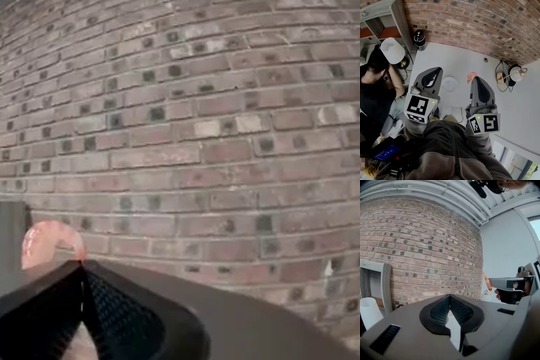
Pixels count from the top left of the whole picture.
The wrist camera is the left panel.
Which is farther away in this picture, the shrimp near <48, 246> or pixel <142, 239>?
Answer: pixel <142, 239>
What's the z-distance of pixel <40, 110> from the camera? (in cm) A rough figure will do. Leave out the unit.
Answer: 59
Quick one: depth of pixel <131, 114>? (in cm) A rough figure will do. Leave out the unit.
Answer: 57
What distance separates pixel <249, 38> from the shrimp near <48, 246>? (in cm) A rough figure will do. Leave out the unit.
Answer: 68
